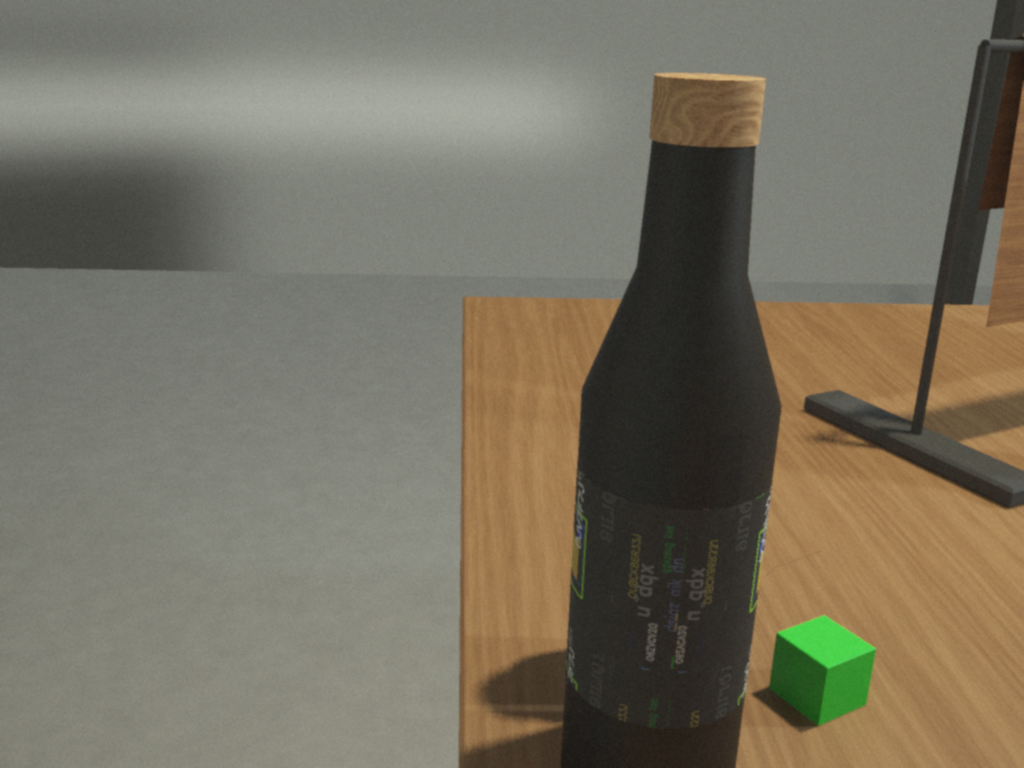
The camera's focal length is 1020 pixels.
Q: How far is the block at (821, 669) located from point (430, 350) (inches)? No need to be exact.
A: 134
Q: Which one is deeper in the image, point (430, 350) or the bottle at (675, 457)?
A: point (430, 350)
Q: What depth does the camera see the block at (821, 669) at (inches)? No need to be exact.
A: 15
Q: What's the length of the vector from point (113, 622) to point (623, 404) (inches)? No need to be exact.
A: 79
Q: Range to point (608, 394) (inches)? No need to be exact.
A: 12
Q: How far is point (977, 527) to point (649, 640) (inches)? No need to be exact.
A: 12
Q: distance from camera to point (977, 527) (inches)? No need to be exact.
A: 21
